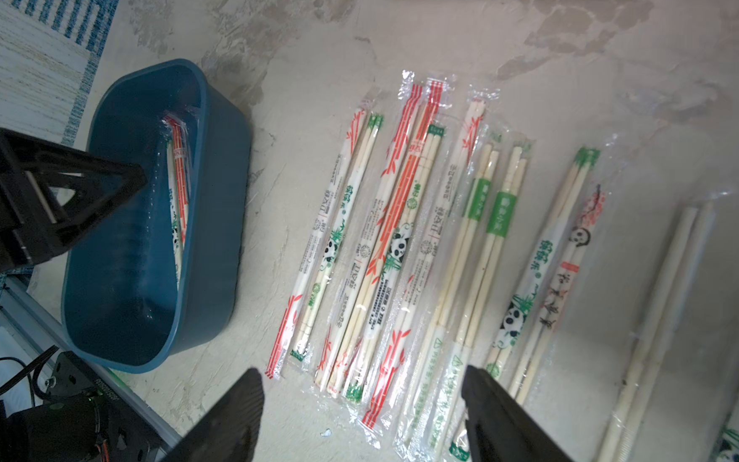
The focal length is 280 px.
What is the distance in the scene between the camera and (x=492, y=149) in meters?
0.207

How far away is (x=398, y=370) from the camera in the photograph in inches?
8.21

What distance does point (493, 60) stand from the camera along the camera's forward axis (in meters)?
0.215

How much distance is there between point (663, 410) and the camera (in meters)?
0.157

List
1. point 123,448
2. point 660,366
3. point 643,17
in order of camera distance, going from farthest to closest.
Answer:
point 123,448 → point 643,17 → point 660,366

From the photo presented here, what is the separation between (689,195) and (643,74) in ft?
0.248

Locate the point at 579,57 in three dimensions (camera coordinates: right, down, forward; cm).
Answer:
(14.3, -11.0, 19.5)

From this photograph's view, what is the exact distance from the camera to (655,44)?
18.1cm

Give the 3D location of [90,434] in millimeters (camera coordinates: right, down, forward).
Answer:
(-289, 197, 287)

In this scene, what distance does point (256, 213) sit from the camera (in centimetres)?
27.6

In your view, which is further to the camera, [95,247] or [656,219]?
[95,247]

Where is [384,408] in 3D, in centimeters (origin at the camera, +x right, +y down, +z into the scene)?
(1.1, 12.2, 20.8)

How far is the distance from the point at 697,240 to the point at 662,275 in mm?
25

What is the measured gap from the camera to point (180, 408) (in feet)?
0.912

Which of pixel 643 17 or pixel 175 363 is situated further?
pixel 175 363

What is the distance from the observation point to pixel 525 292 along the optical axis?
185mm

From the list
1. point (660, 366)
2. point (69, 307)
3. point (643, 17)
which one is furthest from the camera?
point (69, 307)

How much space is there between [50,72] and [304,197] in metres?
0.510

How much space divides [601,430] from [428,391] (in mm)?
99

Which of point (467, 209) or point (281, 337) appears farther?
point (281, 337)

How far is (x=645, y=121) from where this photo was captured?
178 millimetres

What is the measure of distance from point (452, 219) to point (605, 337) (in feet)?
0.363

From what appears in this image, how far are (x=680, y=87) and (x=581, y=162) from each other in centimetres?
6.5
